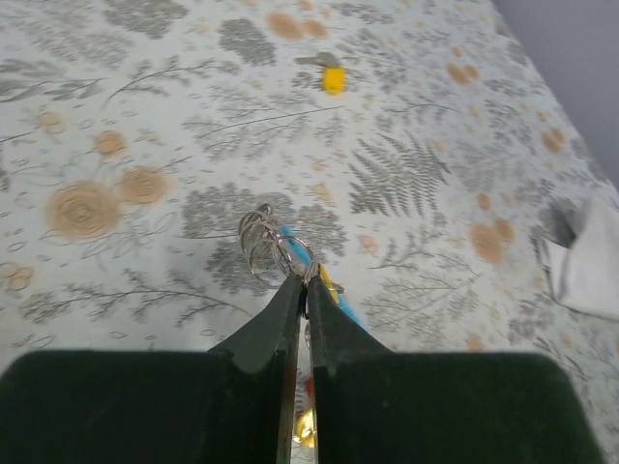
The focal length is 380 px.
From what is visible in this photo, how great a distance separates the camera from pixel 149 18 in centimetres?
31.8

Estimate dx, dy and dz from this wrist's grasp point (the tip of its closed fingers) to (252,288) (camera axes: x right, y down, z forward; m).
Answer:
(-0.037, 0.017, 0.110)

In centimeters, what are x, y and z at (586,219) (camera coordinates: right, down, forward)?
(32.1, -2.0, 43.4)

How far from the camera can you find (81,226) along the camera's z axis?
0.228 metres

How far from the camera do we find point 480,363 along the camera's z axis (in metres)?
0.034

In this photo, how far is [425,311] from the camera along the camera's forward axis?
0.318 m

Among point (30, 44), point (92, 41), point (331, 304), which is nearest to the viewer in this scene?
point (331, 304)

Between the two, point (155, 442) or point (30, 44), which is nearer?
point (155, 442)

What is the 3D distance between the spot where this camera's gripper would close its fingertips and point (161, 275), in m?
0.126

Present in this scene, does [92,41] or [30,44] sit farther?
[92,41]

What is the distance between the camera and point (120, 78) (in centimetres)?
28.2

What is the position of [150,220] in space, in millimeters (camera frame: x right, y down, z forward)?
(-107, -11, 248)

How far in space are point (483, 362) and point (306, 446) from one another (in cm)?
23.0

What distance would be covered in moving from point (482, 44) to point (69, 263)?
64.5cm

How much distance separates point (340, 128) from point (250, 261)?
17.7cm

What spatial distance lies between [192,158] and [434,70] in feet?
1.204

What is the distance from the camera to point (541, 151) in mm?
531

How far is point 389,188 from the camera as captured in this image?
1.184ft

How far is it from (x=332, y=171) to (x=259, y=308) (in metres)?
0.145

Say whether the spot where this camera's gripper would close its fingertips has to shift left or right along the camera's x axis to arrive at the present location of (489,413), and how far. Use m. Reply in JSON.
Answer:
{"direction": "right", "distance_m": 0.019}

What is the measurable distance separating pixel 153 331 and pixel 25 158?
0.438ft

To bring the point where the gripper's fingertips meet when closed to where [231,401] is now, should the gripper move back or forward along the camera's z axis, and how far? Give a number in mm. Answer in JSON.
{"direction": "back", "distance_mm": 102}

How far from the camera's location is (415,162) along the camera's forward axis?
39.5 cm

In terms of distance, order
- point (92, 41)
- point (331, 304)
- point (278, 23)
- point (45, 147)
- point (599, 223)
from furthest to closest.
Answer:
point (599, 223), point (278, 23), point (92, 41), point (45, 147), point (331, 304)

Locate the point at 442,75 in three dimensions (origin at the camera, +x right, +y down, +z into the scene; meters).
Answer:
(0.174, -0.214, 0.497)

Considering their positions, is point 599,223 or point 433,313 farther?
point 599,223

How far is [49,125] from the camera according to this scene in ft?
0.802
